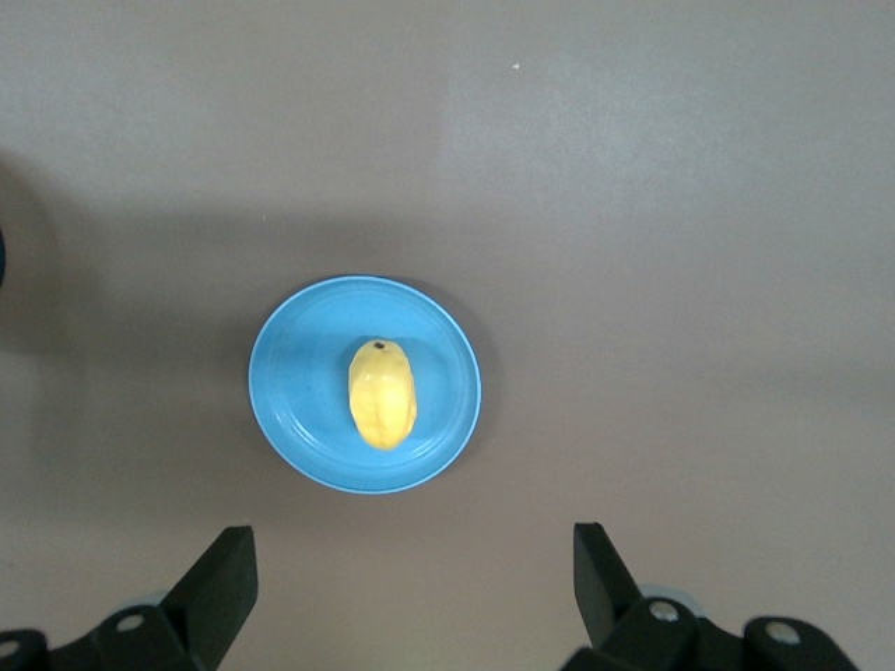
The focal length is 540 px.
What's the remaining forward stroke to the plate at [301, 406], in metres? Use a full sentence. Moving straight along its axis, the tool tip reaches the level of the plate at [301, 406] after 0.314 m.
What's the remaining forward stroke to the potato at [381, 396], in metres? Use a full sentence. Moving straight along its axis, the tool tip reaches the level of the potato at [381, 396] after 0.245 m.
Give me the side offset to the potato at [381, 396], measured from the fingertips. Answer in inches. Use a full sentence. In the left-right direction, the potato at [381, 396] is displaced from the claw by 1.5 in to the left.
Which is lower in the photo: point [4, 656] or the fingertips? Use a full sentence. In the photo, point [4, 656] appears lower than the fingertips.
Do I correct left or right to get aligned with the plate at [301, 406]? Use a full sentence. Compared with the jaws, the plate at [301, 406] is off to the left.
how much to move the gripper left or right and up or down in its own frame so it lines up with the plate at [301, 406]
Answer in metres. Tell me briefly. Go 0.118 m to the left and 0.037 m down.
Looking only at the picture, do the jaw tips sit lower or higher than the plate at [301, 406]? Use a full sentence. The jaw tips are lower in the picture.
